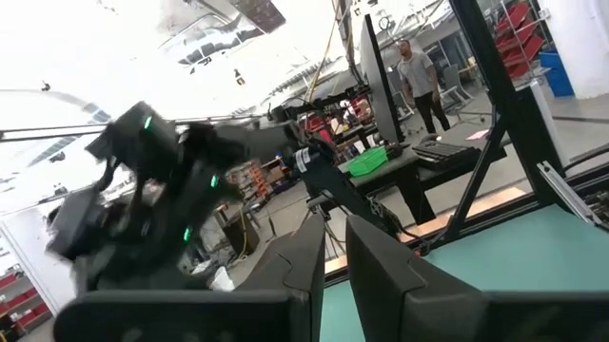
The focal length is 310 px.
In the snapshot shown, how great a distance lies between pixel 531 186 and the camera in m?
0.687

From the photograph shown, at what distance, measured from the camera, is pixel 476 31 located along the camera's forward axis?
0.653m

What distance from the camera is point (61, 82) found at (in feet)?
10.644

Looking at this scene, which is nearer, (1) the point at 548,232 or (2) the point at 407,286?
(2) the point at 407,286

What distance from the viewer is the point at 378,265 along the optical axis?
73 millimetres

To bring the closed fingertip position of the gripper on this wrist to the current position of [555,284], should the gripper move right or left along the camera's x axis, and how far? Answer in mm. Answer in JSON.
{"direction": "right", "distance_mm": 376}

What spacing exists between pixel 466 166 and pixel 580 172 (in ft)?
1.120

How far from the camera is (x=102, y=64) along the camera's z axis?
130.34 inches

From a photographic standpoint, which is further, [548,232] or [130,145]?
[548,232]

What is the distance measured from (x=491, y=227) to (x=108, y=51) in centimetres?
381.9

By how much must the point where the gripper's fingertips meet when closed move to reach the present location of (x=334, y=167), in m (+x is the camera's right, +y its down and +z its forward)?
(0.040, -0.031, 0.466)

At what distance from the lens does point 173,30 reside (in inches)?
134.11

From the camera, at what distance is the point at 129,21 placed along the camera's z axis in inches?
118.07

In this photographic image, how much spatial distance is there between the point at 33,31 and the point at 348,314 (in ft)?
11.196

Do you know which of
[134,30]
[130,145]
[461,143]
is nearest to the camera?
[130,145]

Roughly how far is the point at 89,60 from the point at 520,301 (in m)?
4.086

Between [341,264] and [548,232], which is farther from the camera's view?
[341,264]

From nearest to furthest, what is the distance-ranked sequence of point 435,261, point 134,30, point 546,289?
point 546,289
point 435,261
point 134,30

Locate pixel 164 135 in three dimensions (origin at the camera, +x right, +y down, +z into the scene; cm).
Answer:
(-13.7, -3.7, 29.4)

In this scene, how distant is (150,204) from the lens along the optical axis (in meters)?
0.283

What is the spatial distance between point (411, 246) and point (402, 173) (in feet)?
1.225

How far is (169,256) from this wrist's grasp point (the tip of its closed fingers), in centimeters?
22.2

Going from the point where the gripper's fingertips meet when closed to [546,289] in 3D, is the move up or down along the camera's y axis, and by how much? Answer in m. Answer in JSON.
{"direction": "down", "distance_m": 0.161}

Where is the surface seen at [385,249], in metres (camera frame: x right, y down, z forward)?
(0.020, 0.019, 0.077)

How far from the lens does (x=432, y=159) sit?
3.634 ft

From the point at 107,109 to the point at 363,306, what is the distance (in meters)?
4.712

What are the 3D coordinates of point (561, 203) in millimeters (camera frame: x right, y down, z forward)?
(530, 62, 635)
